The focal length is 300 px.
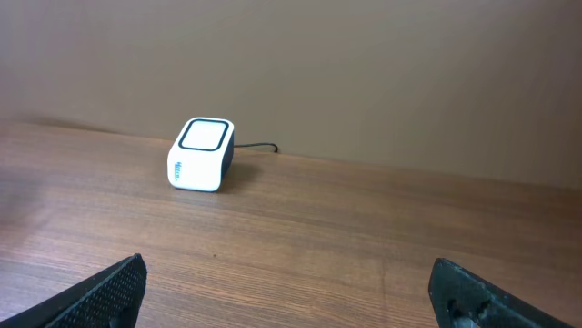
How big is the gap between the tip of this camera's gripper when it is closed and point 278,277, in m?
0.26

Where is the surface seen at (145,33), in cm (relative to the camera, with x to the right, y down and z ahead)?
(-28.4, -25.7, 58.1)

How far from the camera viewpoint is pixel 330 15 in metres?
0.51

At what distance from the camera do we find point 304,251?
37.1 cm

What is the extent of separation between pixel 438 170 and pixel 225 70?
48.1 cm

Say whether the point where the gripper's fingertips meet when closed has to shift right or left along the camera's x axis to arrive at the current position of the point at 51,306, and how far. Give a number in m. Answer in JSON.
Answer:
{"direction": "left", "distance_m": 0.050}

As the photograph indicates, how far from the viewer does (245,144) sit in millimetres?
652

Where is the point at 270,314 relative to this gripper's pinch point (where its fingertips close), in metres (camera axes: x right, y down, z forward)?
(-0.017, 0.114, 0.193)

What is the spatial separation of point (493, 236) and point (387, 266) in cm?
19.0

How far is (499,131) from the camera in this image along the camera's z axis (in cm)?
55.3

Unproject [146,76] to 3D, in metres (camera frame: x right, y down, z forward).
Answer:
(-0.299, -0.181, 0.621)

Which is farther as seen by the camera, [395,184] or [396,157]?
[396,157]

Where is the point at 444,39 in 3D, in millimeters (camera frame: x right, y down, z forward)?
(268, -211, 502)

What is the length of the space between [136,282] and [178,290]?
0.25 m

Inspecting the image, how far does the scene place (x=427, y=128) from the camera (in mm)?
572

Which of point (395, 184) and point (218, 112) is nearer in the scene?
point (395, 184)

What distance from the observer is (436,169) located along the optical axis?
60.6cm

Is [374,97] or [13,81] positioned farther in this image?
[13,81]

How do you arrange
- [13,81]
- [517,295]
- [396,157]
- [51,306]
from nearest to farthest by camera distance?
[51,306], [517,295], [396,157], [13,81]

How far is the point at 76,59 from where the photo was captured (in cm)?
63.0

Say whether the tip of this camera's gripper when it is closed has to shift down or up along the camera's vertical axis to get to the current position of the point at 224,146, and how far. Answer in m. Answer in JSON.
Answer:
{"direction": "up", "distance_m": 0.062}

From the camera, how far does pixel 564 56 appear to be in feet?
1.59

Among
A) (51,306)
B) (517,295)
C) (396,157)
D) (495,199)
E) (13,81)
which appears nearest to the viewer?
(51,306)

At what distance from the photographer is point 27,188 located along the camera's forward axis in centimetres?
46.0

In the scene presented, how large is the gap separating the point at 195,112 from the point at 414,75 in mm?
445

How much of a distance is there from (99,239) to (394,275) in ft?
1.20

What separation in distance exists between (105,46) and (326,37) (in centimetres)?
45.7
